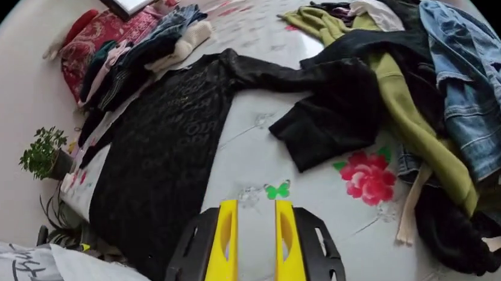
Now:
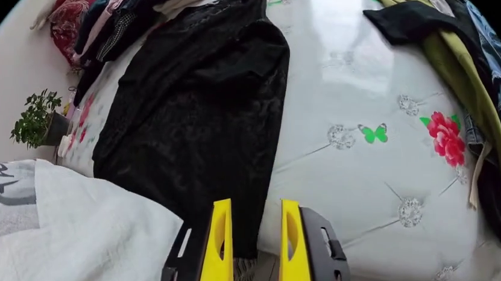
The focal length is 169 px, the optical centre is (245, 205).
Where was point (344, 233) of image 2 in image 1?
[247, 275]
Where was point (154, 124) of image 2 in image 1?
[133, 182]
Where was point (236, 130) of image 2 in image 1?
[180, 194]
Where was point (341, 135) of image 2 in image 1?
[247, 196]
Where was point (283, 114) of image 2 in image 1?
[210, 180]
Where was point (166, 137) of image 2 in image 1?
[139, 194]
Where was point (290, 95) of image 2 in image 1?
[217, 164]
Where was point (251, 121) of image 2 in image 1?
[189, 186]
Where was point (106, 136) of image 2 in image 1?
[101, 183]
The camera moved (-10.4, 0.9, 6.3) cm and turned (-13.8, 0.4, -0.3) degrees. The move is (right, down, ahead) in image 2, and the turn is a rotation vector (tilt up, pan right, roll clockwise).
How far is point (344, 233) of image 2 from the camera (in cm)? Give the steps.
In image 1: (247, 275)
Lens distortion: too large to triangulate
Estimated depth ≈ 15.9 cm
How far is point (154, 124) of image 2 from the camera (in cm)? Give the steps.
In image 1: (133, 182)
Lens distortion: too large to triangulate
Estimated depth ≈ 26.5 cm
